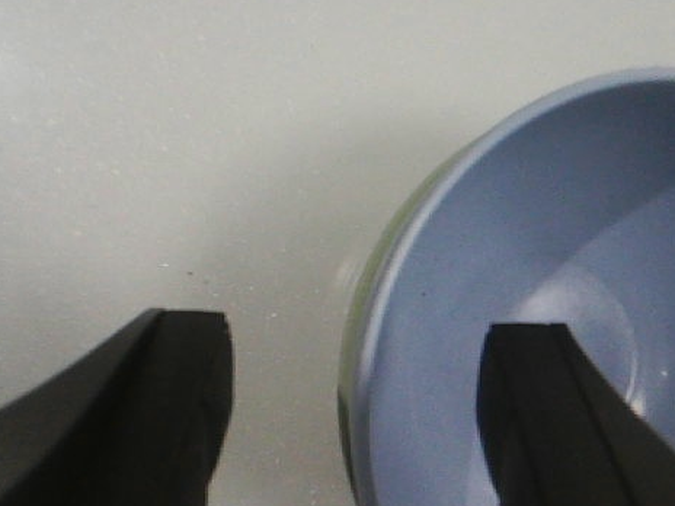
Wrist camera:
Camera-to-spot at (28, 211) range?
1. 0.44 m 2. 0.93 m 3. 0.21 m 4. 0.10 m
3

Calculate the distance from the spot at (169, 178) to the spot at (336, 22).
1. 0.07 m 2. 0.03 m
1

For this image, determine the depth of the spot at (31, 368).
1. 0.21 m 2. 0.34 m
1

How far back from the lens is the spot at (552, 13)?
1. 0.06 m 2. 0.41 m 3. 0.12 m 4. 0.22 m
4

Does the spot at (336, 22) or the spot at (563, 151) sit farther from the camera?
1. the spot at (336, 22) 2. the spot at (563, 151)
1

How far is the spot at (224, 208) from the spot at (31, 368)?
1. 0.04 m 2. 0.07 m
2

